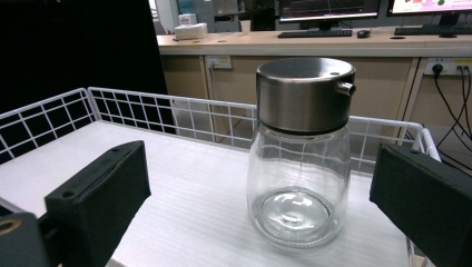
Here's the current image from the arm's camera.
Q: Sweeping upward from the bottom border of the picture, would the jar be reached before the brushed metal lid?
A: yes
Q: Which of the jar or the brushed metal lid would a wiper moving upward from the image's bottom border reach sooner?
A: the jar
